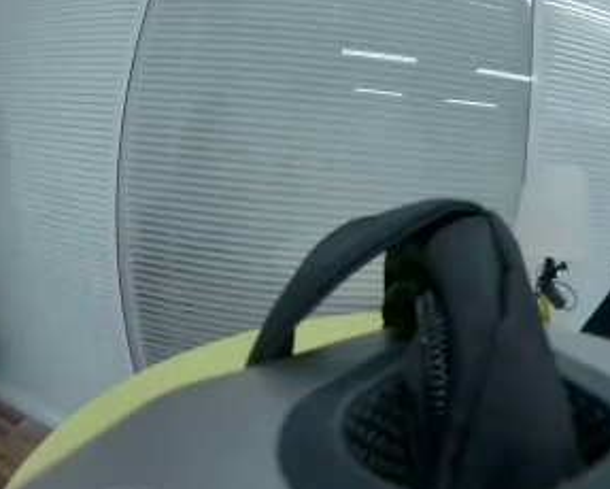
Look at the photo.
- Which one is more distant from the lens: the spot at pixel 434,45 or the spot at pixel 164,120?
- The spot at pixel 164,120
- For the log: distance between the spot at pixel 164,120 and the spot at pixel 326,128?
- 42.8cm
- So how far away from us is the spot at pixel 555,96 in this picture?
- 59.7cm
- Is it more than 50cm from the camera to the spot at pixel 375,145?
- Yes
